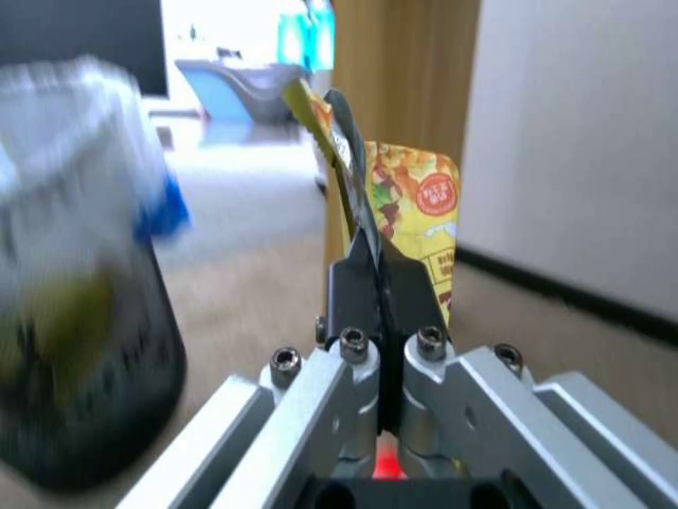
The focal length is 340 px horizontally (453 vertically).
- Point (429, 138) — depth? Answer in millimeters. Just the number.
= 720
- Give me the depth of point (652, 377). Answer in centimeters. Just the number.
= 59.1
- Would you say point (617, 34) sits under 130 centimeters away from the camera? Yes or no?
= Yes.
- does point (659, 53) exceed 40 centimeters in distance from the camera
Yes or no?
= Yes.
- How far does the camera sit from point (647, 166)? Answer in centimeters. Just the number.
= 73.4
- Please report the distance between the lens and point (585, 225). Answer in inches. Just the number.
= 32.6
